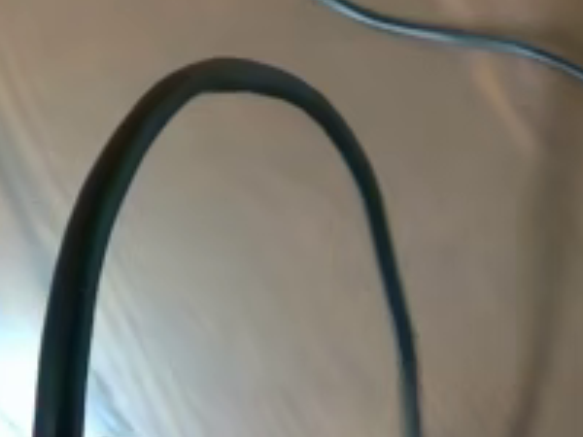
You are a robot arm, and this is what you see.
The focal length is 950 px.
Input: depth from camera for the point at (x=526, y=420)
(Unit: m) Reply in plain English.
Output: Along the camera's viewing axis, the point at (x=526, y=420) is 0.399 meters out.
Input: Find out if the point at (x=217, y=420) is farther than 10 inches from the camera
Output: Yep.
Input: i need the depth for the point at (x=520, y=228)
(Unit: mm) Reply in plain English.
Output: The distance between the lens and the point at (x=520, y=228) is 400 millimeters.
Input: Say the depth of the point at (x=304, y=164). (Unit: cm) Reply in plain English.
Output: Looking through the camera, the point at (x=304, y=164) is about 39.7 centimeters away.
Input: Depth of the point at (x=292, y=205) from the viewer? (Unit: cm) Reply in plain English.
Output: The camera sees the point at (x=292, y=205) at a depth of 39.6 centimeters.
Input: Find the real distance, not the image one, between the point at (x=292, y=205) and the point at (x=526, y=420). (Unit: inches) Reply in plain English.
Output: In the real scene, the point at (x=292, y=205) and the point at (x=526, y=420) are separated by 4.7 inches, point to point.
